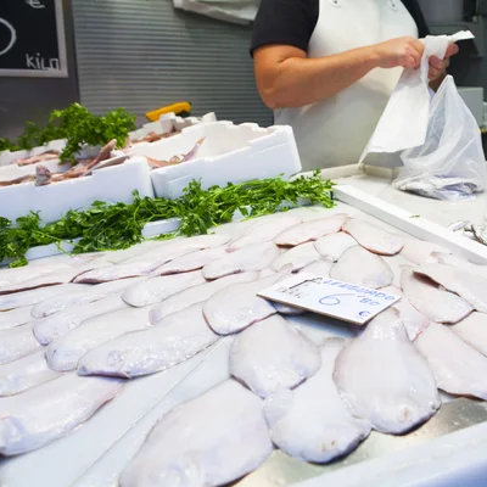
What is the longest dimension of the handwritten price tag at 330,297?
0.168 meters
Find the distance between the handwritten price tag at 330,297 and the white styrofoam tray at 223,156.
0.536 meters
